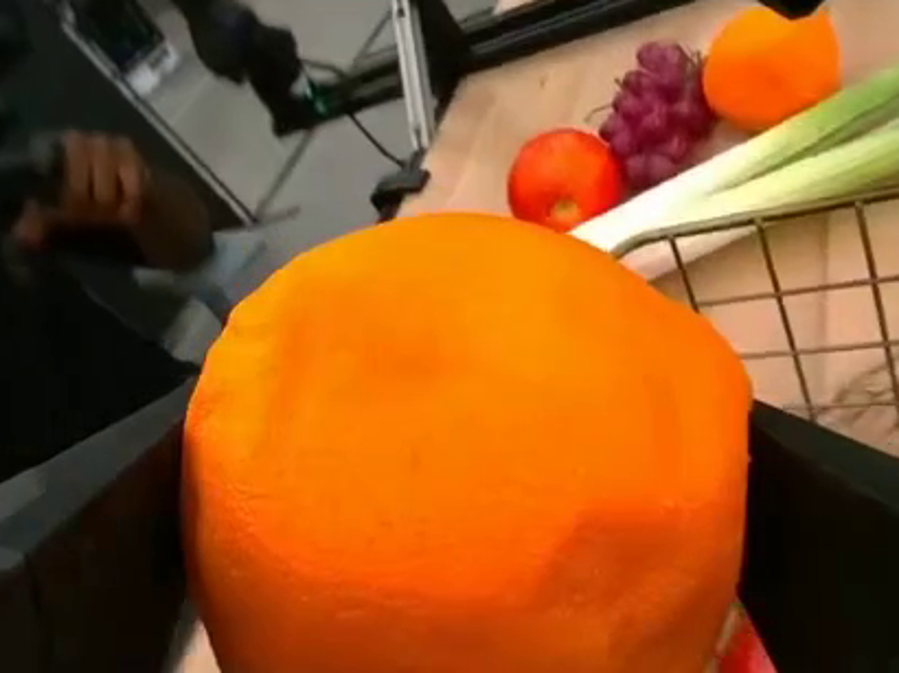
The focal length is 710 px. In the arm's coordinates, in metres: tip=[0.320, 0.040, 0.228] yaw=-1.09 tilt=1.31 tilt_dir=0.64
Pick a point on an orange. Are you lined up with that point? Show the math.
Orange: at (468, 430)
Going straight down, the gripper lands at: (459, 403)
Offset right in the image ≈ 0.010 m
Offset up in the image ≈ -0.026 m
Image right, in the arm's axes = (cos(yaw), sin(yaw)) = (cos(-1.09), sin(-1.09)) = (0.462, -0.887)
Image up, in the arm's axes = (-sin(yaw), cos(yaw)) = (0.887, 0.462)
Move = offset right × image right + offset up × image up = 0.010 × (0.462, -0.887) + (-0.026) × (0.887, 0.462) = (-0.018, -0.021) m
Target = tip + move = (0.320, 0.040) + (-0.018, -0.021) = (0.302, 0.019) m
Distance to move = √((-0.018)² + (-0.021)²) = 0.028 m
Lined up (within 0.02 m)? 0.028 ≥ 0.02, so no
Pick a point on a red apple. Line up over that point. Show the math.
Red apple: at (564, 176)
Going straight down, the gripper lands at: (459, 403)
Offset right in the image ≈ 0.016 m
Offset up in the image ≈ 0.307 m
Image right, in the arm's axes = (cos(yaw), sin(yaw)) = (cos(-1.09), sin(-1.09)) = (0.462, -0.887)
Image up, in the arm's axes = (-sin(yaw), cos(yaw)) = (0.887, 0.462)
Move = offset right × image right + offset up × image up = 0.016 × (0.462, -0.887) + 0.307 × (0.887, 0.462) = (0.280, 0.128) m
Target = tip + move = (0.320, 0.040) + (0.280, 0.128) = (0.600, 0.168) m
Distance to move = √(0.280² + 0.128²) = 0.308 m
Lined up already (within 0.02 m)? 0.308 ≥ 0.02, so no
